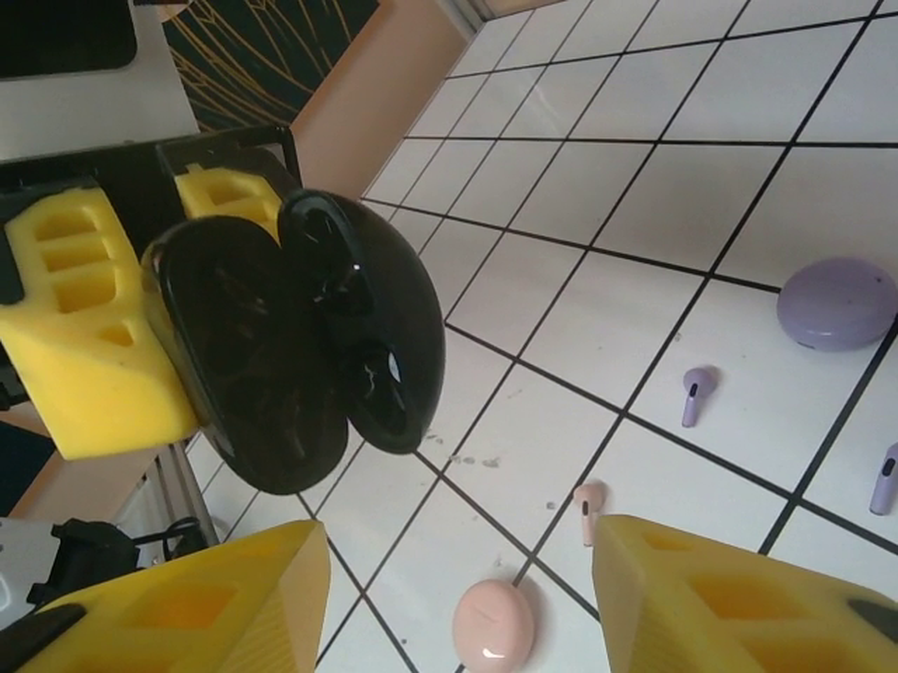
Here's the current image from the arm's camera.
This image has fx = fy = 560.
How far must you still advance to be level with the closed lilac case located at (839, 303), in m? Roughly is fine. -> Close to 0.17 m.
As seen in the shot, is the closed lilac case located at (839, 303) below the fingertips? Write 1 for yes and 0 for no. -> 0.
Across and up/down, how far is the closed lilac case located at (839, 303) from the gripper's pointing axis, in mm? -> Aligning the claw with the closed lilac case located at (839, 303) in gripper coordinates takes 183 mm right and 27 mm down.
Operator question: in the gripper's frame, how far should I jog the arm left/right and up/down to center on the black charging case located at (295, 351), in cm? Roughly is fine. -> Aligning the claw with the black charging case located at (295, 351) in the gripper's own frame takes 3 cm left and 3 cm up.
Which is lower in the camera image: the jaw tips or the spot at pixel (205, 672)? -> The spot at pixel (205, 672) is lower in the camera image.
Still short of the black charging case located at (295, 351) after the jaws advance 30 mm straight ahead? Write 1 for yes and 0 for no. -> 0
